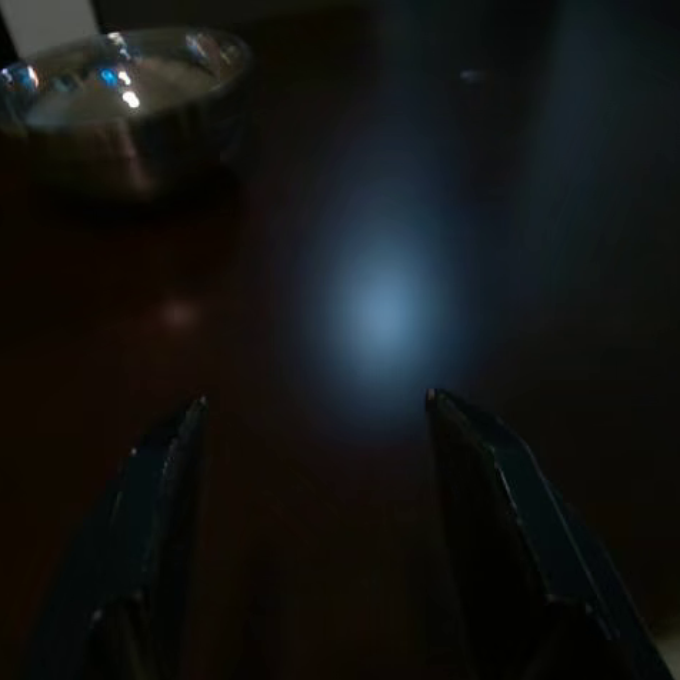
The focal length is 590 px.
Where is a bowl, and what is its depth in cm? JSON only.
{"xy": [116, 97], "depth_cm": 36.9}
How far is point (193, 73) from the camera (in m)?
0.368
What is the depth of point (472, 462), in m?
0.087
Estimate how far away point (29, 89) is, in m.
0.349
